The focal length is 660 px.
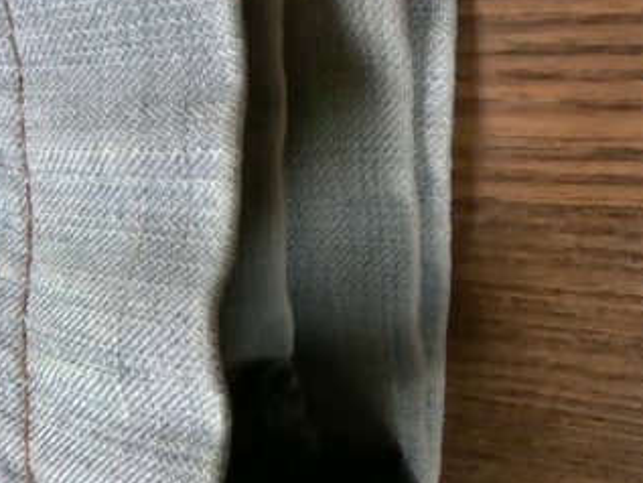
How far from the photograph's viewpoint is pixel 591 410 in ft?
0.265

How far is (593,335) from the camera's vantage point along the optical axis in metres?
0.076

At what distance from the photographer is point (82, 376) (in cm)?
8.4

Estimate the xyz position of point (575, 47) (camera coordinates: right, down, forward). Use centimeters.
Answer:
(2.5, -1.9, 6.4)

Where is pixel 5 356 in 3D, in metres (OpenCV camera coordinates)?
(-0.041, 0.015, 0.089)

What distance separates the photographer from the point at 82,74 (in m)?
0.080

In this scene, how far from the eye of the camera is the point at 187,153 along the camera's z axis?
0.076m

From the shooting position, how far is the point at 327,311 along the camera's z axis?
86 millimetres

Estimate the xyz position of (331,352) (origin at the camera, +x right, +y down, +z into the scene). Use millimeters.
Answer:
(2, 15, 88)

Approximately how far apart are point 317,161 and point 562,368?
39mm

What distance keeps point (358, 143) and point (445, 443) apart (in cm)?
4.4

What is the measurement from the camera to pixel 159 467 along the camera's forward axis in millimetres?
82

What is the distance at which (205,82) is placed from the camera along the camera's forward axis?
74 mm

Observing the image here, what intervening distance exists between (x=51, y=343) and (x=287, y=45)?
47 mm

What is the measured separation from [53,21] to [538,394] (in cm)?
7.5

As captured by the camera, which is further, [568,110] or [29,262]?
[29,262]

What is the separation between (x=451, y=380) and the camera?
0.086 m

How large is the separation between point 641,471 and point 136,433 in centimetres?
6.4

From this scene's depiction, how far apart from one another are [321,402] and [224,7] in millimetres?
52
